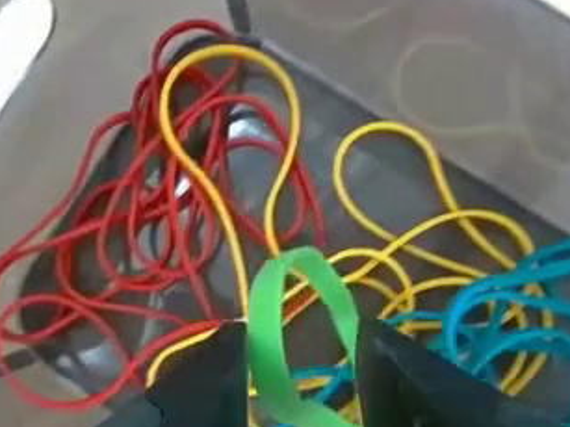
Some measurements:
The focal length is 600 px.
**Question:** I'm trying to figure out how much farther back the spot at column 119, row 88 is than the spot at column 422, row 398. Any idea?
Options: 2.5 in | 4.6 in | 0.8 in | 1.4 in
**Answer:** 4.6 in

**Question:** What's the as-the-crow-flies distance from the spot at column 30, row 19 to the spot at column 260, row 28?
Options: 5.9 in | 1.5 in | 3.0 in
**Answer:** 3.0 in

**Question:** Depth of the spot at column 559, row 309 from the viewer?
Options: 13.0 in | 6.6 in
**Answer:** 6.6 in

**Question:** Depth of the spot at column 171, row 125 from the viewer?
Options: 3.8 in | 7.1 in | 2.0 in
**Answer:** 7.1 in

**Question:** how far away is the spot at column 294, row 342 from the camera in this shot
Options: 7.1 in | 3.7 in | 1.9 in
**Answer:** 7.1 in

